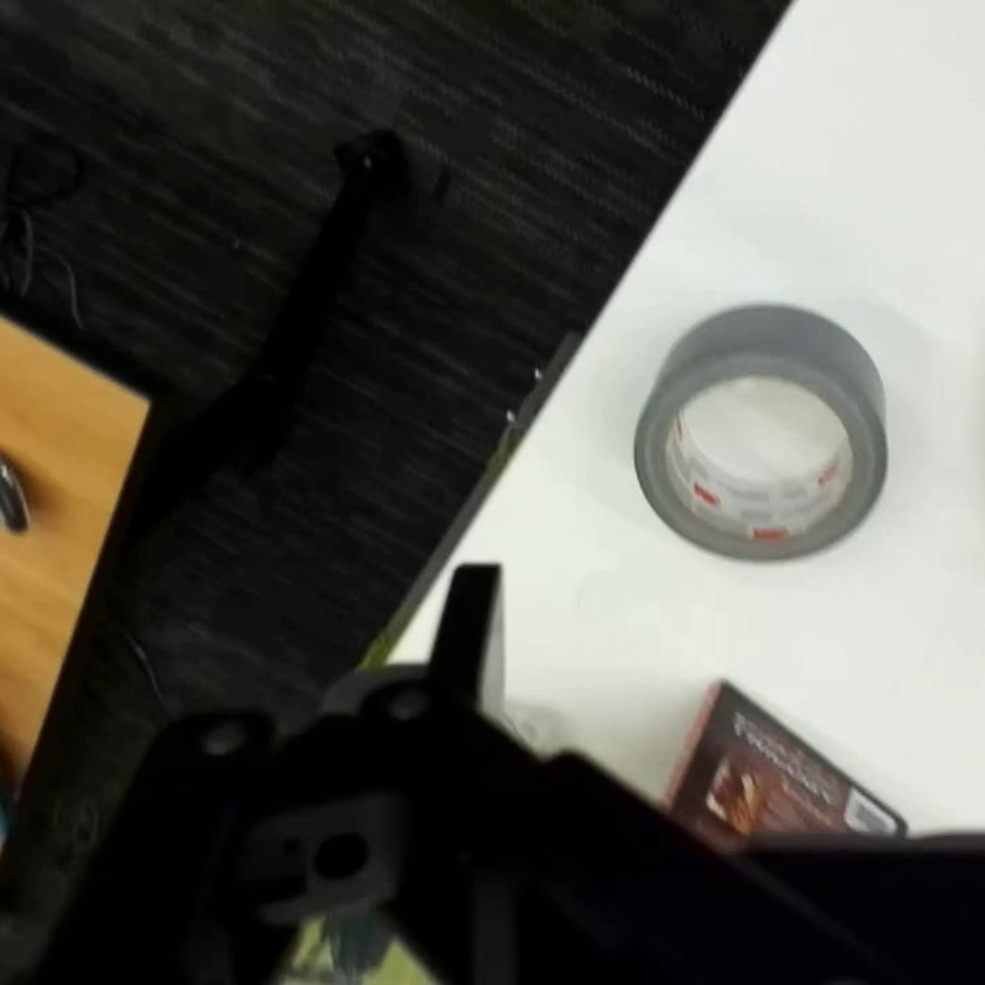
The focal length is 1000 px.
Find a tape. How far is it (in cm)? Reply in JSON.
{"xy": [762, 426], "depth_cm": 45.5}
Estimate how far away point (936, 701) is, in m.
0.517
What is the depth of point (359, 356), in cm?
135.8
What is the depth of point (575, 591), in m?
0.530
